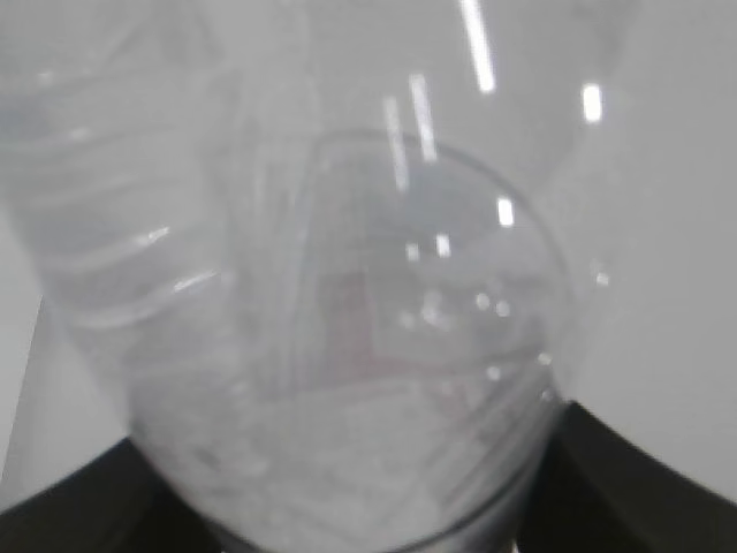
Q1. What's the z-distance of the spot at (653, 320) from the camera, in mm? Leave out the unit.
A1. 309

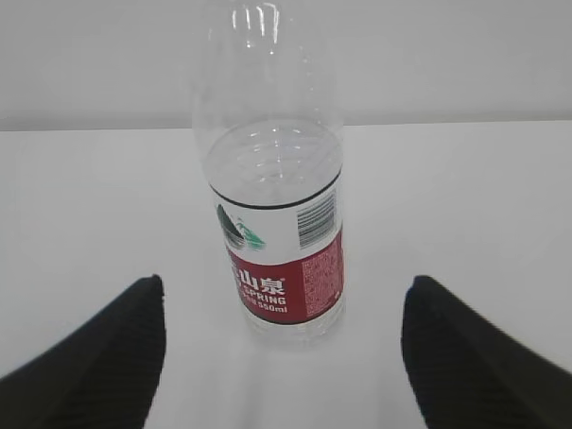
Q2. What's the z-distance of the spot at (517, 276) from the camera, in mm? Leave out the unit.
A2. 303

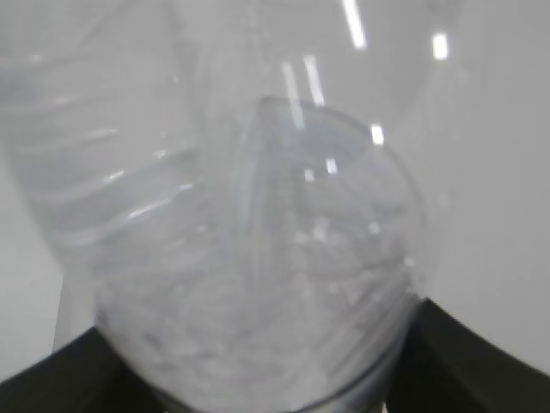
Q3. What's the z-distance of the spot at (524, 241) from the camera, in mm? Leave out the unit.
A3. 286

